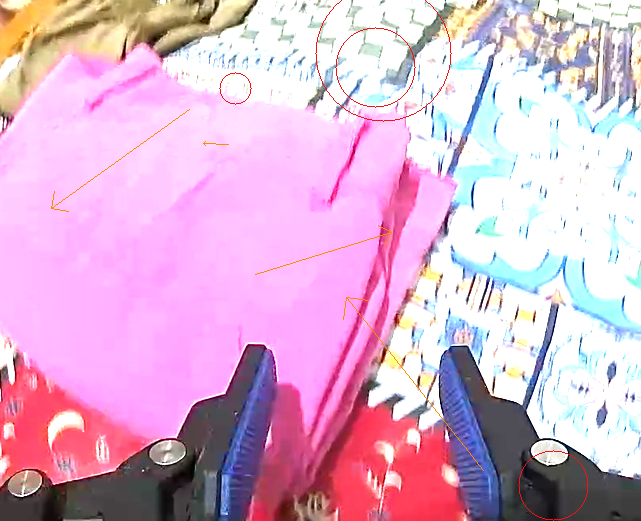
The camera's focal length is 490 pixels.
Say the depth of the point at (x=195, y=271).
172 millimetres
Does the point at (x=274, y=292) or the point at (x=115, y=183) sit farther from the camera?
The point at (x=115, y=183)
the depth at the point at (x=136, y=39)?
305 millimetres
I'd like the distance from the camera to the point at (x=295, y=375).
150 millimetres
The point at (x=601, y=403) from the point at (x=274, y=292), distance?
134 millimetres
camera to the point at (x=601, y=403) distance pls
164 millimetres
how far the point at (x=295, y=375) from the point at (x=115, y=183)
121 millimetres
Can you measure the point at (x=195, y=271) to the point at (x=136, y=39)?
227 millimetres
